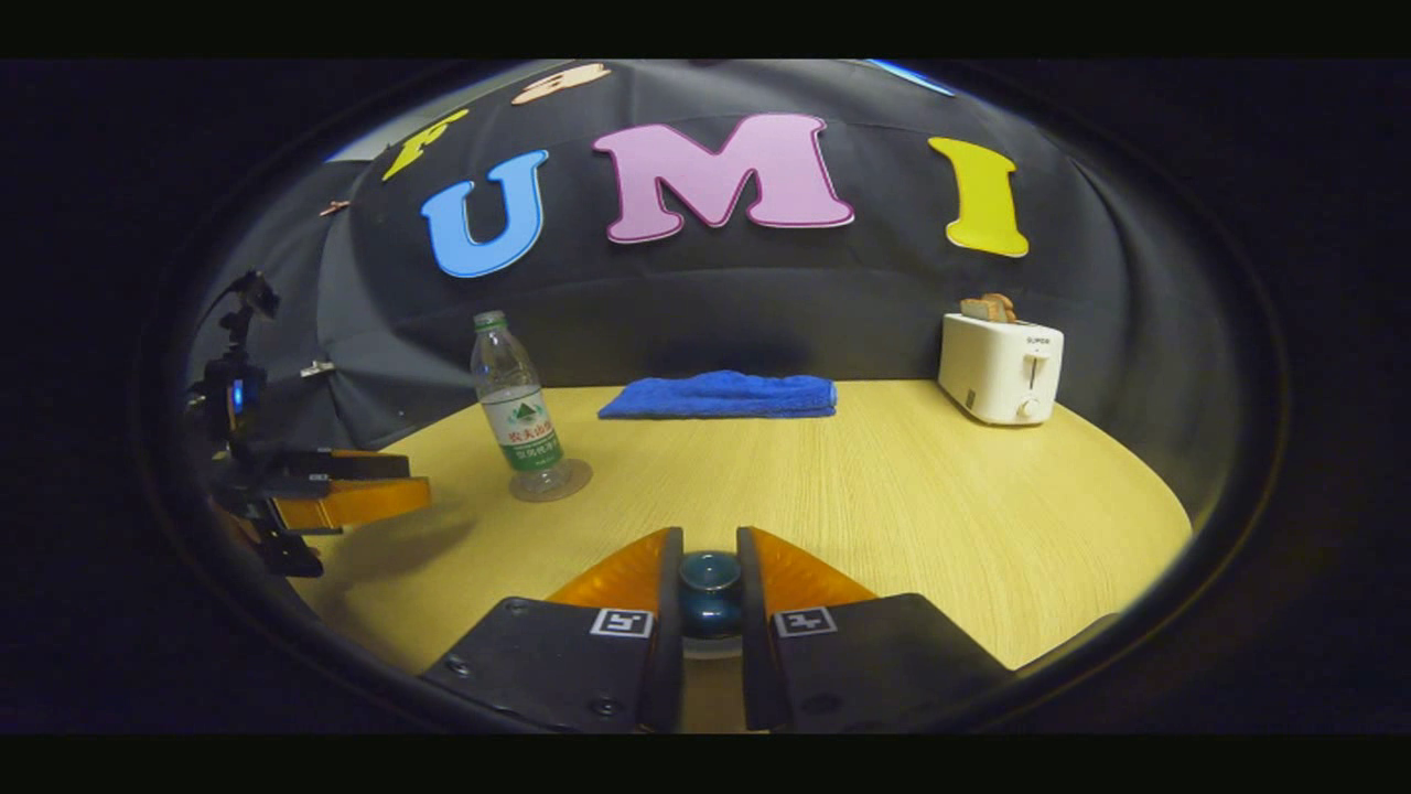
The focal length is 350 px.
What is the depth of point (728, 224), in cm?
49.9
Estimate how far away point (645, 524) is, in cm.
31.7
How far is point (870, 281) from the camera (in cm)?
51.8
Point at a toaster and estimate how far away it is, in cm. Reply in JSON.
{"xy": [1001, 367], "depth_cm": 35.6}
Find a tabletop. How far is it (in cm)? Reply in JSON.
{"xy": [882, 485], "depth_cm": 32.9}
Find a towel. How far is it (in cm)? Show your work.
Pixel: (722, 395)
Edge pixels: (616, 396), (837, 394)
Apparent span = sqrt((837 - 616)^2 + (396 - 394)^2) = 221 px
Actual span: about 39.0 cm
Depth = focal length * actual span / apparent span = 350 * 39.0 / 221 = 61.8 cm
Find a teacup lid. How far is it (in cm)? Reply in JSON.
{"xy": [709, 573], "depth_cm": 10.9}
